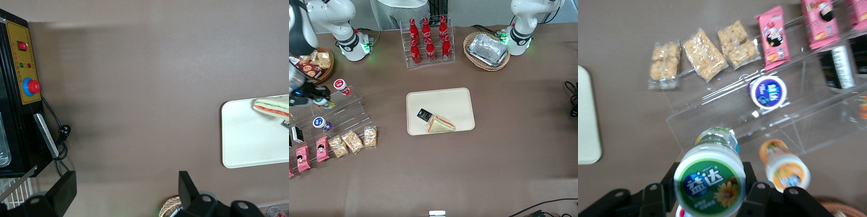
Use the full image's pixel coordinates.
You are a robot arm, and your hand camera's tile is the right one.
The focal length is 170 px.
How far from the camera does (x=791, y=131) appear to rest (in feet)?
1.52

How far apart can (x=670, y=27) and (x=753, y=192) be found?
0.43m

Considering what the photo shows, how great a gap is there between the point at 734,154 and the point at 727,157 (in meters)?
0.01

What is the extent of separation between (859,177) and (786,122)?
0.27 metres

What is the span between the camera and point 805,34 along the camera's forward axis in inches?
16.49

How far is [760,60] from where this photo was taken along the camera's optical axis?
0.43 m

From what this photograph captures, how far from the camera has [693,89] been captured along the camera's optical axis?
446mm

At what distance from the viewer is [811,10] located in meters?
0.35

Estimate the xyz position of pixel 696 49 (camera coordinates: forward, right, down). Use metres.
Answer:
(0.405, -0.064, -0.138)

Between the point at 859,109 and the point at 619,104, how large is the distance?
53.7 cm

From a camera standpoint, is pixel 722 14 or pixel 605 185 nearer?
pixel 722 14

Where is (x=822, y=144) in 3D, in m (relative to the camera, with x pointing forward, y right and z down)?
(0.468, 0.265, 0.098)

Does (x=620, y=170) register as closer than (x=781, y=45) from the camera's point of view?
No

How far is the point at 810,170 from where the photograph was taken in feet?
1.58

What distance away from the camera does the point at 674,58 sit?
0.41 m

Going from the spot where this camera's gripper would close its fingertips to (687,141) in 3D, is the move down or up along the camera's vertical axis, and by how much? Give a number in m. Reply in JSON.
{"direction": "down", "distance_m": 0.035}

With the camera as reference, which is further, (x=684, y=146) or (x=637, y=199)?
(x=684, y=146)

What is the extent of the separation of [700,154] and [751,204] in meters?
0.05

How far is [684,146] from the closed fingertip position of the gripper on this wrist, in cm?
33.8

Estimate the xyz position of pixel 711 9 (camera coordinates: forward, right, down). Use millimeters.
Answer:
(416, -30, -239)

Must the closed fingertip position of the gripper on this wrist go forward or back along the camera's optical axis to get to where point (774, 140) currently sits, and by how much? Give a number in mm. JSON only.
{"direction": "forward", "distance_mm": 148}

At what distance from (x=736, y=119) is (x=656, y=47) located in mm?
267

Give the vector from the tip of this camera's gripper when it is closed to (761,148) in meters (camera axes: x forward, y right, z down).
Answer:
(0.154, 0.075, 0.016)

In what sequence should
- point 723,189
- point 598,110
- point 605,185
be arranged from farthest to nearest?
1. point 605,185
2. point 598,110
3. point 723,189

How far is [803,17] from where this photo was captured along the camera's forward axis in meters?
0.41

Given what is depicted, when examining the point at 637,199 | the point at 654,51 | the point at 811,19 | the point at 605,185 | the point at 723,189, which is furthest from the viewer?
the point at 605,185

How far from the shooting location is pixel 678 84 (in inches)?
17.48
